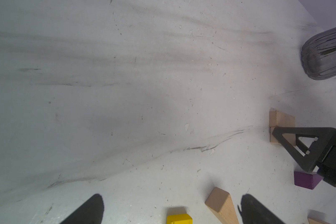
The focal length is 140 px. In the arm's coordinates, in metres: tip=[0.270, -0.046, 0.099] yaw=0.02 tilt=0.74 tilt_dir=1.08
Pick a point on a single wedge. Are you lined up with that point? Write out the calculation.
Single wedge: pixel (223, 211)
Where the gripper would land if it went straight down: (147, 178)
Error right in the picture: about 0.090 m
Error up in the picture: about -0.040 m
Picture right, in the arm's axes = (cos(yaw), sin(yaw)) = (cos(0.02), sin(0.02)) = (1.000, 0.020)
Picture up, in the arm's axes = (-sin(yaw), cos(yaw)) = (-0.020, 1.000)
Move = error right * picture right + error up * picture up = 0.090 * (1.000, 0.020) + (-0.040) * (-0.020, 1.000) = (0.091, -0.038) m
Goal = tip + move = (0.270, -0.046) + (0.091, -0.038) = (0.361, -0.084) m
Distance to move = sqrt(0.091^2 + (-0.038)^2) = 0.099 m
Lined up (within 0.02 m)? 0.099 >= 0.02, so no
